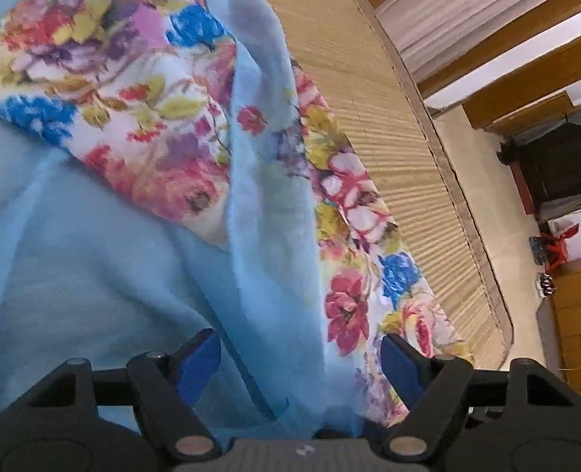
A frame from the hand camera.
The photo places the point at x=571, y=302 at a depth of 2535 millimeters.
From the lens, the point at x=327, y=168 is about 249 millimeters away.
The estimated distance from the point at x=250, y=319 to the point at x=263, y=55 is 178 millimeters.
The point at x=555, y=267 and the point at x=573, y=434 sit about 3853 millimeters from each other.
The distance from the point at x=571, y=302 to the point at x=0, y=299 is 3644 millimeters.
